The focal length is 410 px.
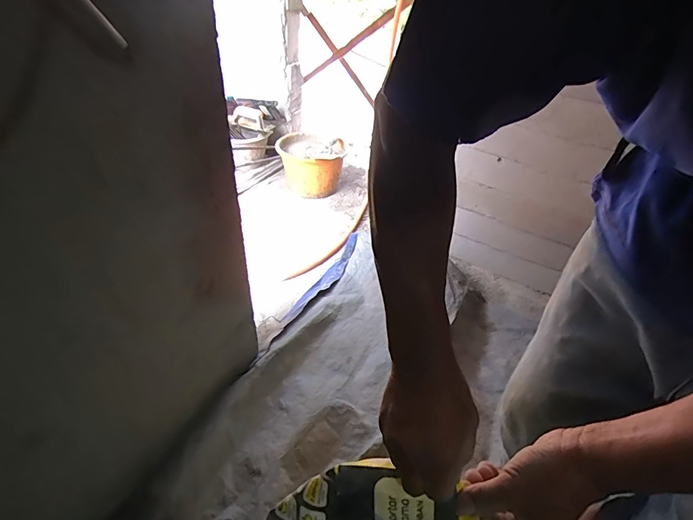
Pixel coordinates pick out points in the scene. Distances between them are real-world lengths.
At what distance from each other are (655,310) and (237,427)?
78.0 centimetres

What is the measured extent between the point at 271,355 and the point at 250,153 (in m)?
0.993

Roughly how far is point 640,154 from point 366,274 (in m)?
0.905

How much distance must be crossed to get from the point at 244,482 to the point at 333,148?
1.163 meters

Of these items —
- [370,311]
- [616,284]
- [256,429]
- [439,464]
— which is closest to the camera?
[439,464]

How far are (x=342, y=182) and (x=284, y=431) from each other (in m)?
1.121

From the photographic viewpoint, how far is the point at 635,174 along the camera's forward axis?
42.6cm

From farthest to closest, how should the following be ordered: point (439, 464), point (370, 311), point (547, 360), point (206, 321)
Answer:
point (370, 311), point (206, 321), point (547, 360), point (439, 464)

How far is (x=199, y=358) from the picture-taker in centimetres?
82.3

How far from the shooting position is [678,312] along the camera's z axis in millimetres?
386

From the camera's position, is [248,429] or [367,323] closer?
[248,429]

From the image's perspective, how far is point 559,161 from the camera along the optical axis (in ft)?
3.527

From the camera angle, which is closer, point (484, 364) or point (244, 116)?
point (484, 364)

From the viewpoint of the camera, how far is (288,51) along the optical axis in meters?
1.704

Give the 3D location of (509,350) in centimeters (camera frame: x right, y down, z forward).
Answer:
(45.8, 25.2, 112.5)

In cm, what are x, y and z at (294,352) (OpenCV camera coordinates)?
(-13.0, 23.5, 104.9)

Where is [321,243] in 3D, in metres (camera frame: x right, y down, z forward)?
(-0.087, -0.058, 1.442)

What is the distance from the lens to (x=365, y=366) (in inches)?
41.83

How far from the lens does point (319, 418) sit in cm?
92.3

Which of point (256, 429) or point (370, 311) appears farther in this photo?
point (370, 311)

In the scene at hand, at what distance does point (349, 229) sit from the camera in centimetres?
150.4

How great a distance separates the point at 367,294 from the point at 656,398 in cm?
86.9

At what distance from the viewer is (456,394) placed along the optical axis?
1.211 feet
